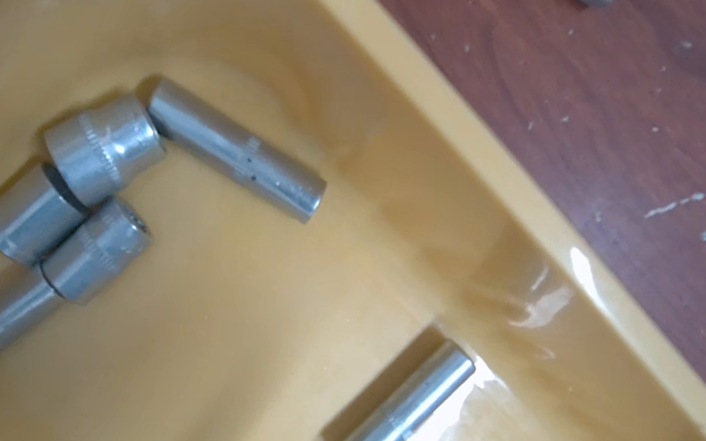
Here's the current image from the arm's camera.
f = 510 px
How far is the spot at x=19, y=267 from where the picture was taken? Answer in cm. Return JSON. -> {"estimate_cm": 12.8}
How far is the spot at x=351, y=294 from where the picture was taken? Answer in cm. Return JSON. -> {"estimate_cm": 14.6}
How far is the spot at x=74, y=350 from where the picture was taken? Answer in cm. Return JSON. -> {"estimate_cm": 13.4}
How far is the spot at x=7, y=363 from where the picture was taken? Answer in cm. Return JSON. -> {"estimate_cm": 13.1}
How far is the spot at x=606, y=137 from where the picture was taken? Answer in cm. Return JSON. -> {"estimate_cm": 15.7}
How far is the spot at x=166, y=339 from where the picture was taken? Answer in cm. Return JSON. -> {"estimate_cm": 13.8}
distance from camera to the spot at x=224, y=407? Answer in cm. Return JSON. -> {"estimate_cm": 14.1}
